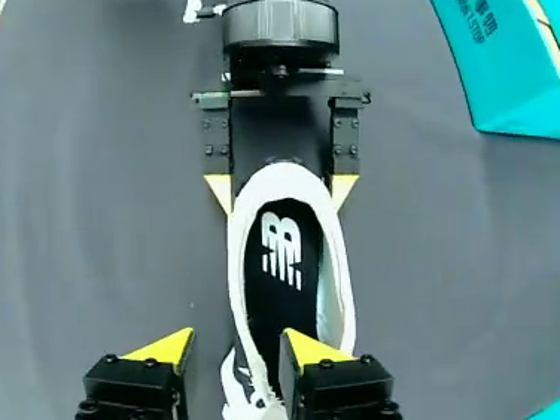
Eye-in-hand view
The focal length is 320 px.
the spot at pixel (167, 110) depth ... 10.9 inches
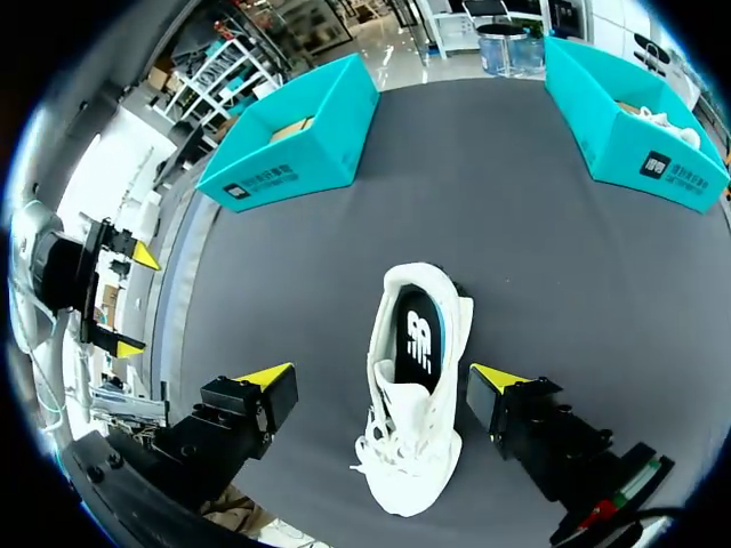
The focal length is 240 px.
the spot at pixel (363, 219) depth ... 14.0 inches
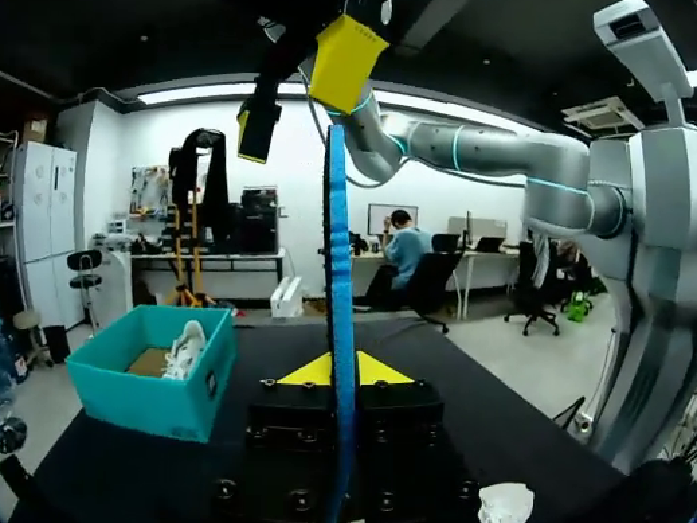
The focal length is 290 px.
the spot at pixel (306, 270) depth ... 129.5 inches
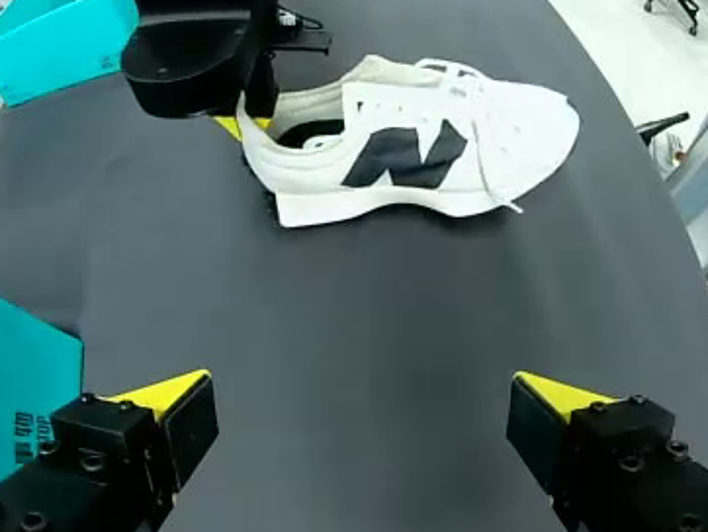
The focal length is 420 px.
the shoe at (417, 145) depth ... 11.8 inches
